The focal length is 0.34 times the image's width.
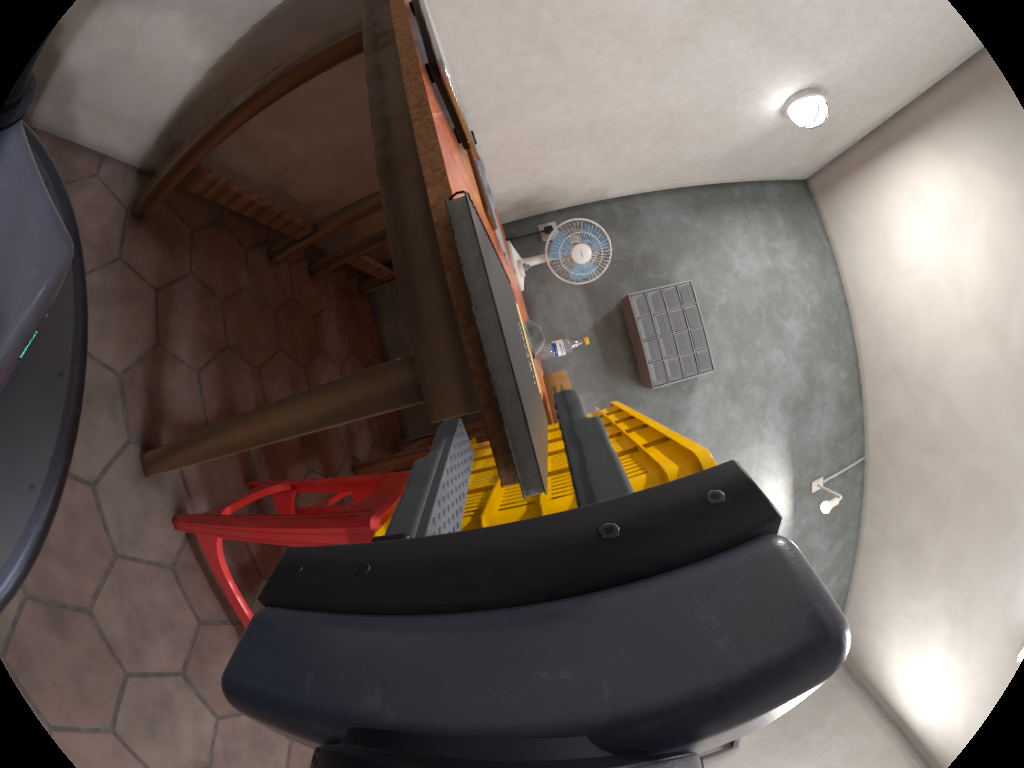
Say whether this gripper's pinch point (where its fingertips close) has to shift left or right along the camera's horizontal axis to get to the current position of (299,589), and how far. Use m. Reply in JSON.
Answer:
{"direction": "left", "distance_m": 0.047}

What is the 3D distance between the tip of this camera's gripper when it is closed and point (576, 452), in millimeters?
55

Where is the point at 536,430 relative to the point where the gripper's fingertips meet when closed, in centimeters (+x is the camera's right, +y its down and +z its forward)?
(1.3, 0.7, 3.2)

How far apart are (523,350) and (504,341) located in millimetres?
112

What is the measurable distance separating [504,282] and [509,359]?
123 millimetres

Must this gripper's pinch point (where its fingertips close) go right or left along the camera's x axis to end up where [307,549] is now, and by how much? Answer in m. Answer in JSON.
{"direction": "left", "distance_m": 0.051}

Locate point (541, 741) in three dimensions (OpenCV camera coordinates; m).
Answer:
(0.003, 0.040, 0.024)

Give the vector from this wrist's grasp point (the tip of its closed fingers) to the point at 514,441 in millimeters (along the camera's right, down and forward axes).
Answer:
(1, 8, 1)

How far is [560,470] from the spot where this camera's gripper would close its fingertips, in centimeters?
34.2

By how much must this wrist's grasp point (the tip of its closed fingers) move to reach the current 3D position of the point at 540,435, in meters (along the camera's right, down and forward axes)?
(0.017, 0.013, 0.051)

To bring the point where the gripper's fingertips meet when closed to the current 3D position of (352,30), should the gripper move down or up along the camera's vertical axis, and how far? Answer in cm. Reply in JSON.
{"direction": "up", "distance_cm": 55.4}

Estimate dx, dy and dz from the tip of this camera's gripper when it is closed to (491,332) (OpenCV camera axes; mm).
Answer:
(-9, -41, -1)

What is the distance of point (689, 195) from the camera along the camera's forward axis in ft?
4.661

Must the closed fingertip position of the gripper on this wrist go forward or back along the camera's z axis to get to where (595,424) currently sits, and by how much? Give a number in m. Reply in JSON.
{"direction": "back", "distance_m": 0.041}

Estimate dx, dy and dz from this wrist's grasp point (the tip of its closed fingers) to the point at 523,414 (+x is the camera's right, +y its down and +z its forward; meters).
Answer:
(0.005, -0.005, -0.004)

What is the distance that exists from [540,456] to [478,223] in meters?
0.124

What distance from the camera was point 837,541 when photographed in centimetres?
139.7

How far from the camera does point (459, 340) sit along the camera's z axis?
271mm

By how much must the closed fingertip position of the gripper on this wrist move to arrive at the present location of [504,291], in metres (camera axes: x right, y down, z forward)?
(-0.005, -0.079, 0.072)

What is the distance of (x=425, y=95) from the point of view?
18.7 cm
